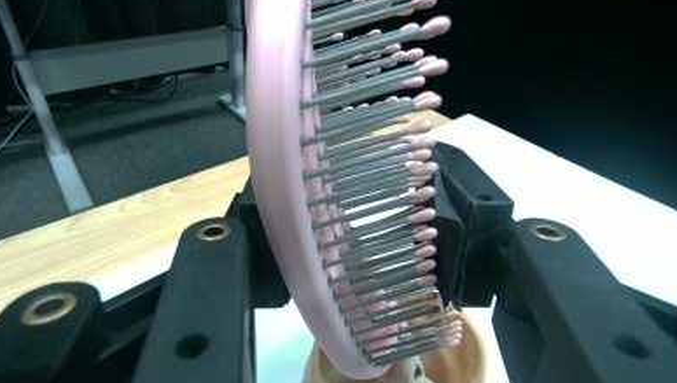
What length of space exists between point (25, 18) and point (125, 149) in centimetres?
52.1

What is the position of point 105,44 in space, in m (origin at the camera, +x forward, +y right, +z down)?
(1.343, -0.839, -0.530)

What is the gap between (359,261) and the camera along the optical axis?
8.7 cm

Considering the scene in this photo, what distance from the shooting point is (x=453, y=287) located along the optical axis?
9.0cm

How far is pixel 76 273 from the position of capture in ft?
0.904

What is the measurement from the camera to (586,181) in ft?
1.407

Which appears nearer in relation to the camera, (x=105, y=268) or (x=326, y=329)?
(x=326, y=329)

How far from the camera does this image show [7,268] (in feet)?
0.898

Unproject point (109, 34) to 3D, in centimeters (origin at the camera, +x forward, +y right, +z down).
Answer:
(146.9, -90.4, -62.2)

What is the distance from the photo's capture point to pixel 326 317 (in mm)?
82

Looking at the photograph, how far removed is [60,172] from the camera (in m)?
1.302

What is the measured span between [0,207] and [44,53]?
0.521 metres

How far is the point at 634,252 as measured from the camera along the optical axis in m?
0.343

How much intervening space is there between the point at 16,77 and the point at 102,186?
1.387 ft

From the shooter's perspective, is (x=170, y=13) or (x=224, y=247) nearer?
(x=224, y=247)

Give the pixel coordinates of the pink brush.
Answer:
(348, 179)

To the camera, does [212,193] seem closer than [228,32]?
Yes

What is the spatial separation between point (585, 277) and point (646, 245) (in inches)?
14.93
